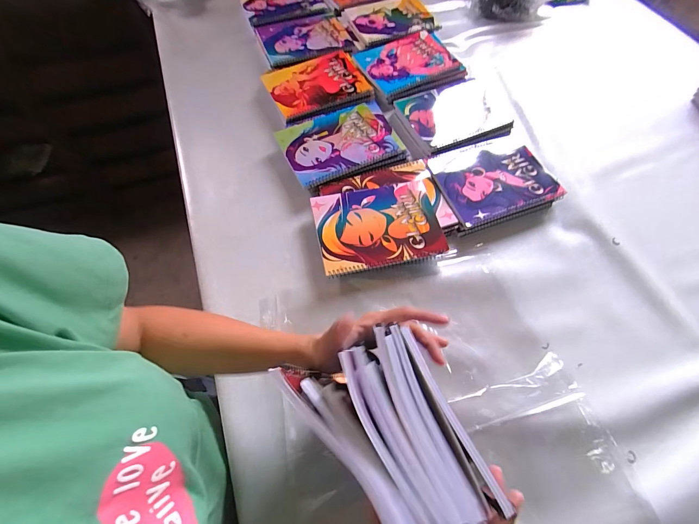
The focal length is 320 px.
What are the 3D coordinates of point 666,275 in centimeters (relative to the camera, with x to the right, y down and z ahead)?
(50.5, 2.1, 51.6)

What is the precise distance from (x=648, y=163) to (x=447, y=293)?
1.633ft

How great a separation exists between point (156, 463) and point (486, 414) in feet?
1.235

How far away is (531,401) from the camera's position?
43.0 cm

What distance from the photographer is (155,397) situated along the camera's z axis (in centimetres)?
23.1

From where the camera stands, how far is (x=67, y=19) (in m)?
1.048

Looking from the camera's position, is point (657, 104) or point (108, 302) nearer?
point (108, 302)

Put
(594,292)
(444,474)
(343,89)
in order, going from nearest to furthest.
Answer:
(444,474)
(594,292)
(343,89)

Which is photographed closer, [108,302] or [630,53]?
[108,302]

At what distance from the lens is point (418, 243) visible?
0.513 m

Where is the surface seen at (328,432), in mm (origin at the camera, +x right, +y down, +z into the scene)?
(-16, 131, 248)

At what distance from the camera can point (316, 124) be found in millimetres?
625

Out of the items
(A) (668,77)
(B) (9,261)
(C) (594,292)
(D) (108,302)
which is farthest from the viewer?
(A) (668,77)

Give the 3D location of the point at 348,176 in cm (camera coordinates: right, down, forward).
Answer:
(-0.2, -15.1, 57.4)

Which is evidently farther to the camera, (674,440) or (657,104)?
(657,104)

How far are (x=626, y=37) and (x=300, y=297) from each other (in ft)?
3.606

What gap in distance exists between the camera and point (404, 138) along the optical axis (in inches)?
24.64

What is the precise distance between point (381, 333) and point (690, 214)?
2.141 ft

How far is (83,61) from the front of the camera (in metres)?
1.130

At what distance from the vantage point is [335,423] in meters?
0.249

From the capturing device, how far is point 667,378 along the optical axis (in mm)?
443

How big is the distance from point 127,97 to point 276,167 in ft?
3.372

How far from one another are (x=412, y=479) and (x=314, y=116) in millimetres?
608
